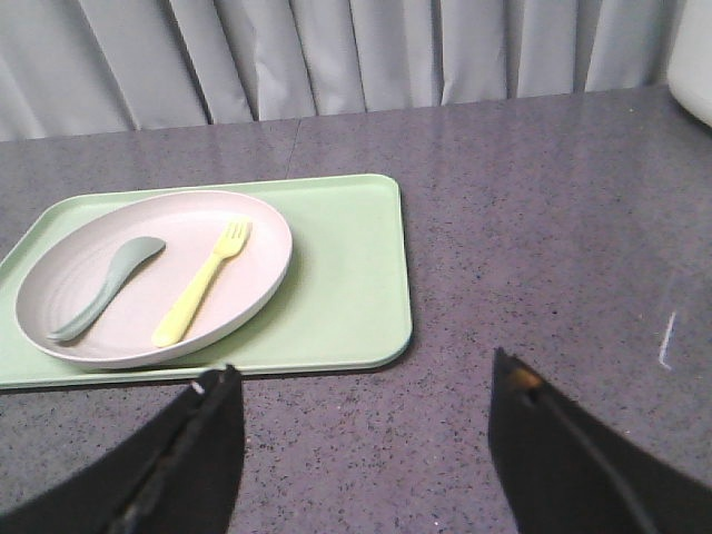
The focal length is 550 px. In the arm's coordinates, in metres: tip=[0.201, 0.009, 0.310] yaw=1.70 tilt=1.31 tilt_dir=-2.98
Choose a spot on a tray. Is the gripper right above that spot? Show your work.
Tray: pixel (337, 316)
Where the gripper would land: below the image
Error right in the image ~ -0.043 m
Error up in the image ~ 0.244 m
Image right, in the arm's axes = (cos(yaw), sin(yaw)) = (cos(1.70), sin(1.70)) = (-0.129, 0.992)
Image up, in the arm's axes = (-sin(yaw), cos(yaw)) = (-0.992, -0.129)
Move = error right * image right + error up * image up = -0.043 * (-0.129, 0.992) + 0.244 * (-0.992, -0.129) = (-0.237, -0.074) m
New position = tip + move = (0.201, 0.009) + (-0.237, -0.074) = (-0.036, -0.065) m
Length of the move = sqrt((-0.237)**2 + (-0.074)**2) = 0.248 m
Lined up (within 0.02 m)? 0.248 >= 0.02, so no
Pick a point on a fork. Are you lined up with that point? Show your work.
Fork: pixel (171, 328)
Where the gripper would land: below the image
Error right in the image ~ -0.173 m
Error up in the image ~ 0.238 m
Image right, in the arm's axes = (cos(yaw), sin(yaw)) = (cos(1.70), sin(1.70)) = (-0.129, 0.992)
Image up, in the arm's axes = (-sin(yaw), cos(yaw)) = (-0.992, -0.129)
Move = error right * image right + error up * image up = -0.173 * (-0.129, 0.992) + 0.238 * (-0.992, -0.129) = (-0.214, -0.202) m
New position = tip + move = (0.201, 0.009) + (-0.214, -0.202) = (-0.013, -0.193) m
Length of the move = sqrt((-0.214)**2 + (-0.202)**2) = 0.294 m
Lined up (within 0.02 m)? 0.294 >= 0.02, so no
